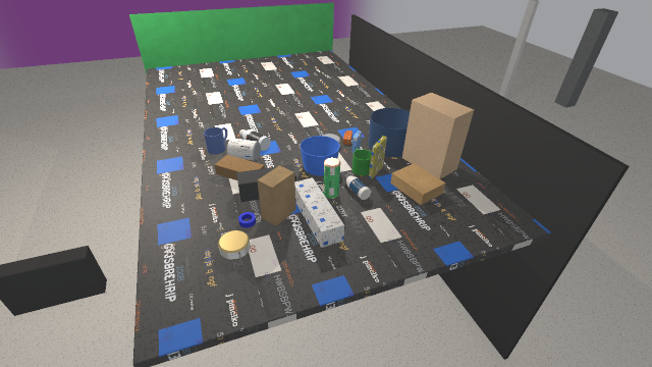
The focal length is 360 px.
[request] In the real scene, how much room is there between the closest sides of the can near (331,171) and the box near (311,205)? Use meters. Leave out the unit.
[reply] 0.028
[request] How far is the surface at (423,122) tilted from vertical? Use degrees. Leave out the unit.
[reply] 0
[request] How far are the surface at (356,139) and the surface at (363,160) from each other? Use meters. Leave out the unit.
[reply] 0.147
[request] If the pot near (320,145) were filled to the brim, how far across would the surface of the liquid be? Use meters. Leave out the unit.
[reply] 0.140
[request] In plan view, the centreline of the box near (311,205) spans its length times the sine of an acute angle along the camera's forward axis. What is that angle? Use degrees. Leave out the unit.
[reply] 67
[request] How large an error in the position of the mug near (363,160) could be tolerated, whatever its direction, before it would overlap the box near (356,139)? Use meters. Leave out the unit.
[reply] 0.040
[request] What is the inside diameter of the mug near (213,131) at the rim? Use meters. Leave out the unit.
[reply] 0.068
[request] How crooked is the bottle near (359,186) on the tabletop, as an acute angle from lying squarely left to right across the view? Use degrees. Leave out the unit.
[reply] 59
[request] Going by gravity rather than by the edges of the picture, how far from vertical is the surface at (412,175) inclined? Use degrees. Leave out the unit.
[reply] 90
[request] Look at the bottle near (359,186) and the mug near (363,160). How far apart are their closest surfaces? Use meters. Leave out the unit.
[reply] 0.046
